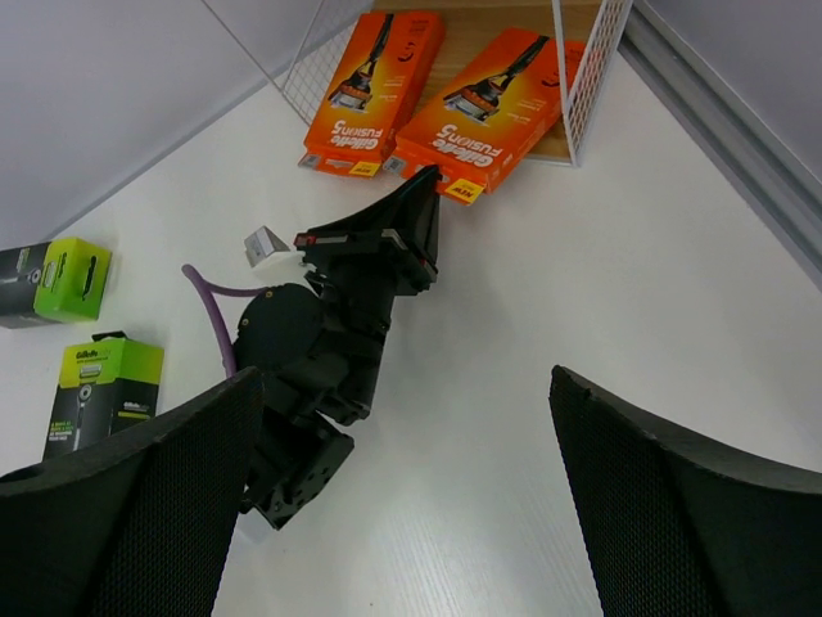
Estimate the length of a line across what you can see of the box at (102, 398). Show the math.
True span: about 11.3 cm
Edge pixels: (56, 390), (156, 409)
Span in the image = sqrt((156 - 56)^2 + (409 - 390)^2) = 102 px
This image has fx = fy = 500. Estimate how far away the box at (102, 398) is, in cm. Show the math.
Depth = focal length * true span / span in the image = 500 * 11.3 / 102 = 55.4 cm
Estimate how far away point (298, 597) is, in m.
0.441
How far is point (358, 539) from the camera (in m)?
0.436
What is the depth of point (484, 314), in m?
0.452
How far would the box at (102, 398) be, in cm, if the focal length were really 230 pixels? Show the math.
Depth = focal length * true span / span in the image = 230 * 11.3 / 102 = 25.5 cm
